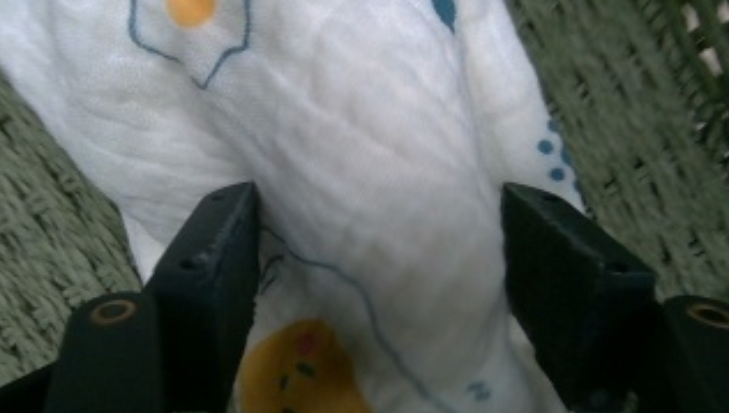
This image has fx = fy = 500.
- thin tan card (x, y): Not in the image
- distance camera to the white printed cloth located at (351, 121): 0.08 metres
